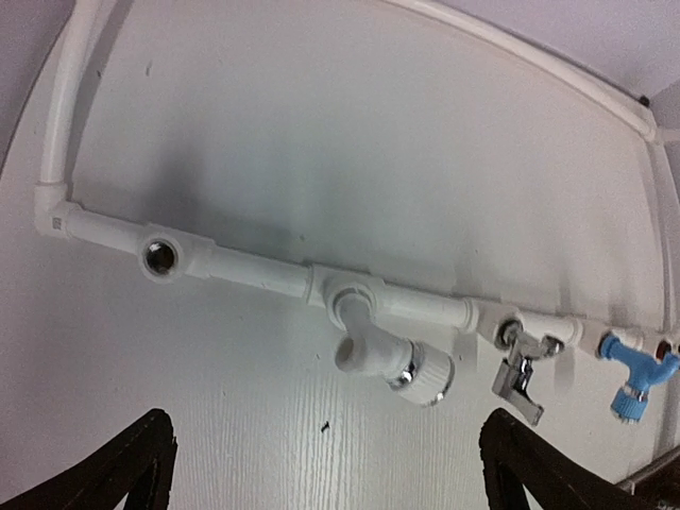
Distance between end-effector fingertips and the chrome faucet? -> About 8.7 inches
